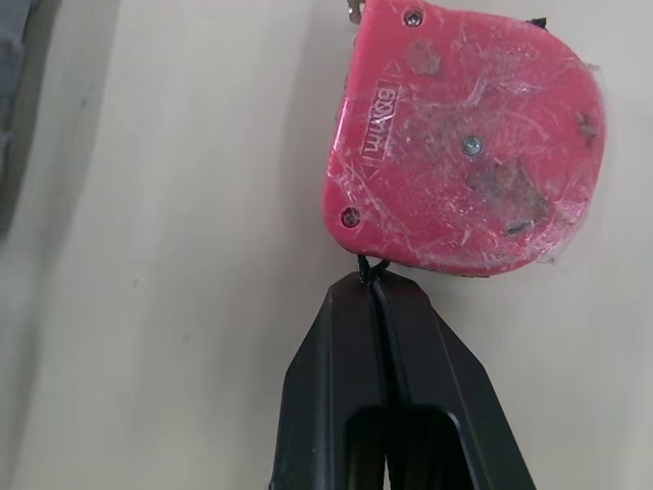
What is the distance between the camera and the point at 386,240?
85 millimetres

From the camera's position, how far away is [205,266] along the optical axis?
110mm

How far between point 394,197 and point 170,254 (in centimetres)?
6.5

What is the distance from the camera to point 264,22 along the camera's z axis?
0.111m

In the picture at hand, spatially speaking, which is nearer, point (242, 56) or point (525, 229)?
point (525, 229)

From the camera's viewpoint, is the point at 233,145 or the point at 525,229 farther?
the point at 233,145

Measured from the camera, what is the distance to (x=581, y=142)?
0.273 ft

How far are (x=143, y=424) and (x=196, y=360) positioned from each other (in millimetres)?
24

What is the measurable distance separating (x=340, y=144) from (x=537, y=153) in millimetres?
41

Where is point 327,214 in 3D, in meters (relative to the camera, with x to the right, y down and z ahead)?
(0.000, -0.007, 0.086)

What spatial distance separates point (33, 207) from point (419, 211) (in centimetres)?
11.2

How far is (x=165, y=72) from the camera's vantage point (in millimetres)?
115

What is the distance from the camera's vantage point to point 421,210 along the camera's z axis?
0.084m

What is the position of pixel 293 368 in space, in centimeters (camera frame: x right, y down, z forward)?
(-0.6, 2.0, 6.8)

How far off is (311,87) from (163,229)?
57mm

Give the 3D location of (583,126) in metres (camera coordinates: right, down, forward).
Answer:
(0.053, -0.026, 0.083)

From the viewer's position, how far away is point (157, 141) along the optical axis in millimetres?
114

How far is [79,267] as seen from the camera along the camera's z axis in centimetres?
11.6

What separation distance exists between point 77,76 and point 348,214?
96 mm

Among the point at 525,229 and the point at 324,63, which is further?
the point at 324,63

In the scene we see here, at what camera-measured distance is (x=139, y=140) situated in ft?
0.376
